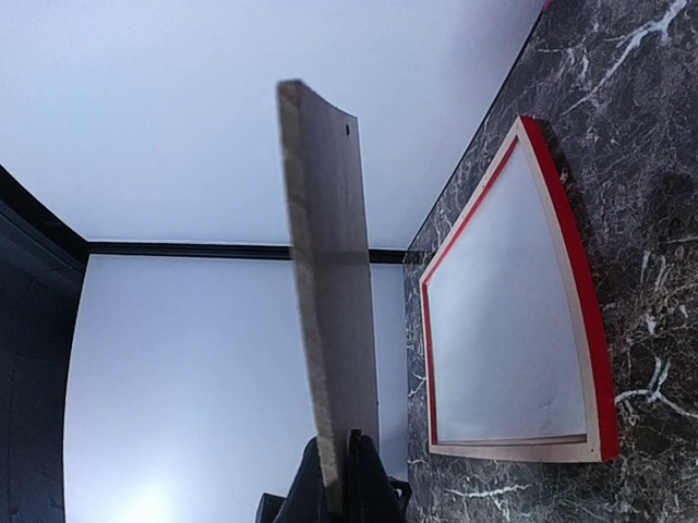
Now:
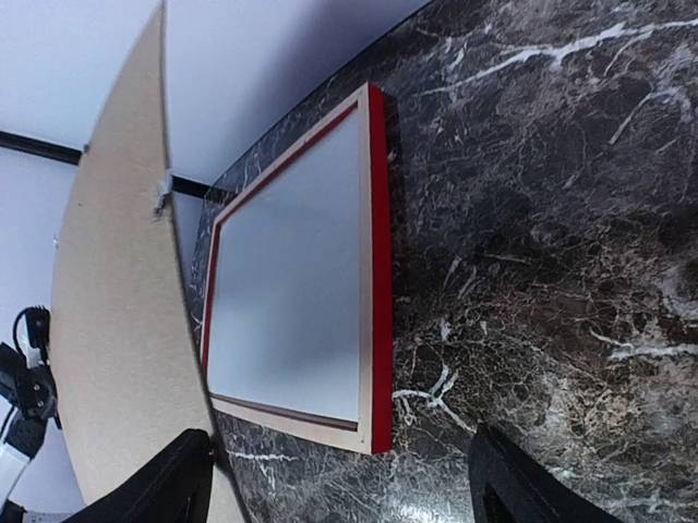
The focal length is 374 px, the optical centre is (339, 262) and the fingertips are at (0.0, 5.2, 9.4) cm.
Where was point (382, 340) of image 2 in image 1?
[597, 349]
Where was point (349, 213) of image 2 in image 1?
[542, 239]
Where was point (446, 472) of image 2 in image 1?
[672, 463]
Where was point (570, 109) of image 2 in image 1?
[693, 75]
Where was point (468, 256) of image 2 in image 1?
[655, 248]
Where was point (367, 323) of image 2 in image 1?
[581, 337]
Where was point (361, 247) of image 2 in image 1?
[561, 268]
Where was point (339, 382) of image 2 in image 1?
[565, 401]
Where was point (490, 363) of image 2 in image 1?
[695, 344]
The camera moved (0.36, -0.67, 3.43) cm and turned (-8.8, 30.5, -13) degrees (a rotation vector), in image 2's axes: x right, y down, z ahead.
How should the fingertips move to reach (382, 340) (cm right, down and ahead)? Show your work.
In image 1: (597, 349)
Lens distortion: too large to triangulate
Depth ≈ 27.3 cm
Right of the camera = (x - centre x) · depth / focal length = (382 - 339) · 27.3 / 374 = 3.1 cm
Down from the camera = (y - centre y) · depth / focal length = (340 - 262) · 27.3 / 374 = 5.7 cm
From the fingertips = (right, down, depth) - fingertips = (3.1, 5.7, 27.3) - (0.0, 5.2, 9.4) = (3.1, 0.5, 17.9) cm
Would closing now pinch that exact spot? no
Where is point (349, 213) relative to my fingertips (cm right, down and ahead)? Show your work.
In image 1: (542, 239)
Lens distortion: too large to triangulate
Depth ≈ 34.3 cm
Right of the camera = (x - centre x) · depth / focal length = (349 - 339) · 34.3 / 374 = 0.9 cm
Down from the camera = (y - centre y) · depth / focal length = (213 - 262) · 34.3 / 374 = -4.5 cm
From the fingertips = (right, down, depth) - fingertips = (0.9, -4.5, 34.3) - (0.0, 5.2, 9.4) = (0.9, -9.7, 24.9) cm
Would closing now pinch that exact spot? no
